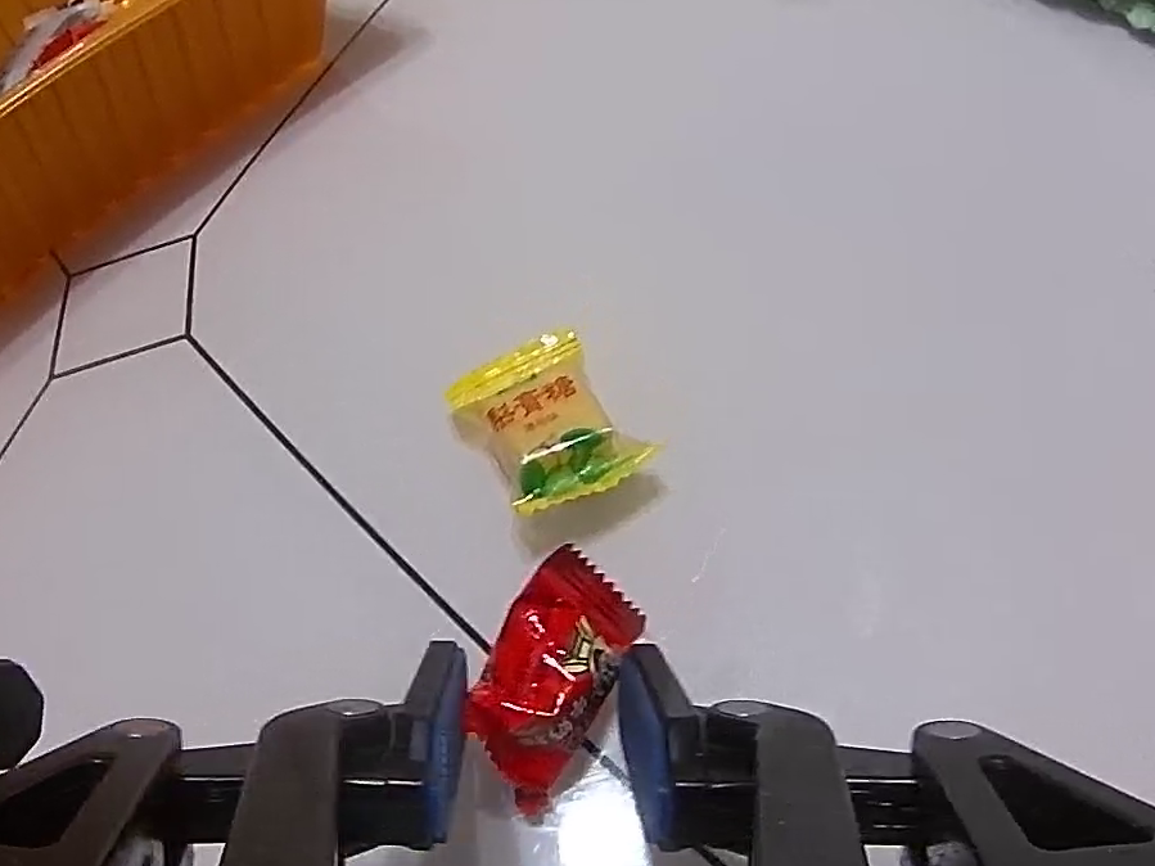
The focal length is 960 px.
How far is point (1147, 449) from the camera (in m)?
0.188
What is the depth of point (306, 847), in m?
0.068
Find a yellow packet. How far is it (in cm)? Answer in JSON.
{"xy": [553, 437], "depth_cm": 19.5}
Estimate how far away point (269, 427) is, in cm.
22.8
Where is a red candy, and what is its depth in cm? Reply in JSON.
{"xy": [553, 663], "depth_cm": 14.0}
